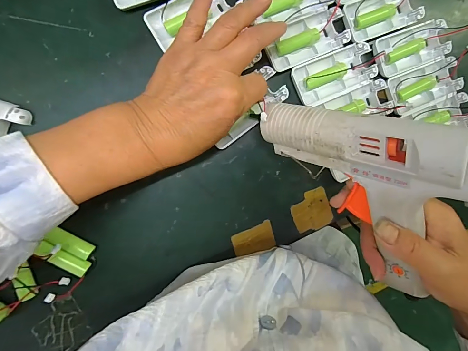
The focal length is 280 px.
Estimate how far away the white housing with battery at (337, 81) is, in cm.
31.7
